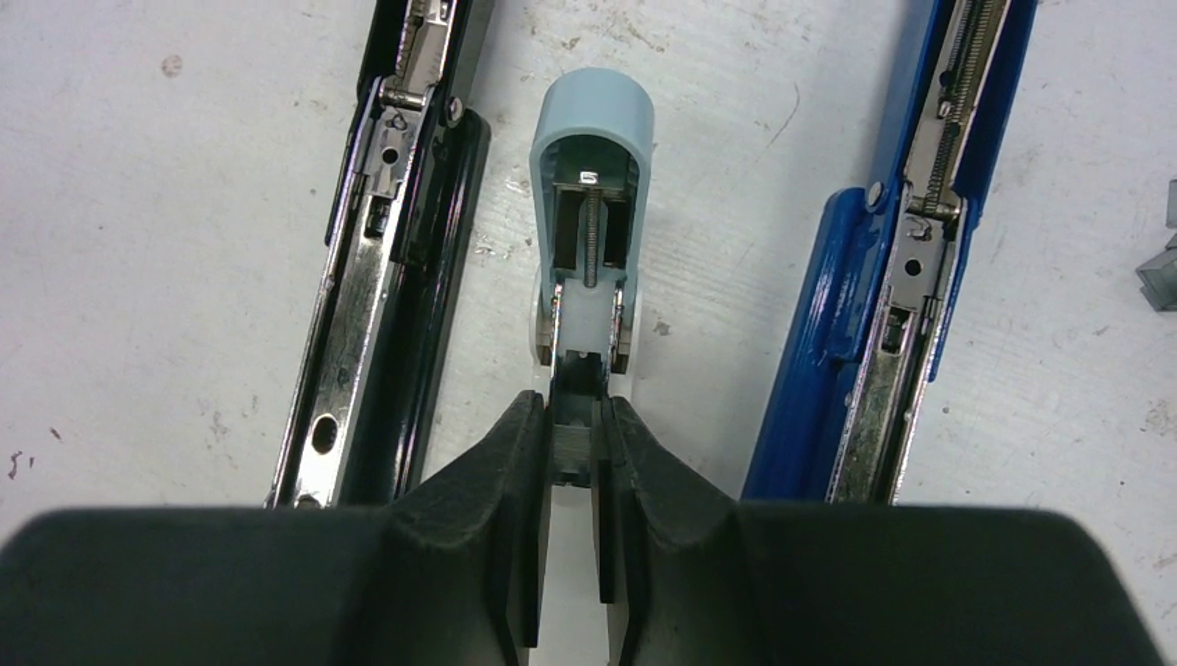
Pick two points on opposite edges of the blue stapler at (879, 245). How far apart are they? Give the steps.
Physical size ~ 3.7 cm
Edges: (818, 228), (964, 270)
Size in pixels = sqrt((964 - 818)**2 + (270 - 228)**2) = 152 px
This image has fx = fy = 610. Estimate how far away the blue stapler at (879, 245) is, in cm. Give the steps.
Depth = focal length * physical size / size in pixels = 610 * 3.7 / 152 = 14.8 cm
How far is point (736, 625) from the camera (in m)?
0.036
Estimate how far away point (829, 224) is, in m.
0.163
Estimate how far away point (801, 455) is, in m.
0.154
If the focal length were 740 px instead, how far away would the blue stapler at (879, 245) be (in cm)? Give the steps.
Depth = focal length * physical size / size in pixels = 740 * 3.7 / 152 = 18.0 cm
